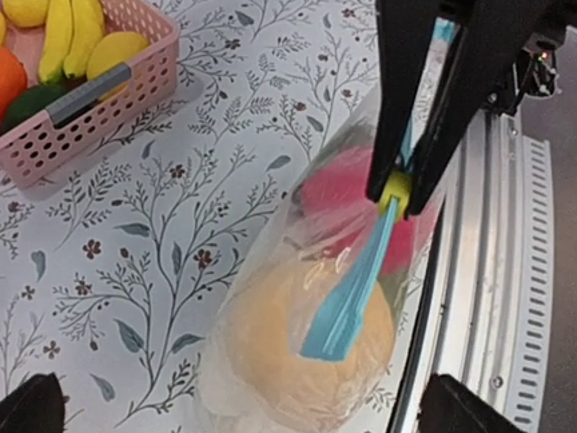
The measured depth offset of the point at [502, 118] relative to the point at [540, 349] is 12.0 cm.
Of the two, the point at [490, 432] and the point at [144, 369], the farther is the point at [144, 369].
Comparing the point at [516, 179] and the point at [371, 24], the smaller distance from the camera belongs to the point at [516, 179].
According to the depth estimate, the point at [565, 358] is 36.1 cm from the camera.
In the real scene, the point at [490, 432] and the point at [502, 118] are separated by 48.4 cm, point to point.
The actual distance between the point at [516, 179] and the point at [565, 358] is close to 19.0 cm.
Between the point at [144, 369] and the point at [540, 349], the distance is 33.9 cm.
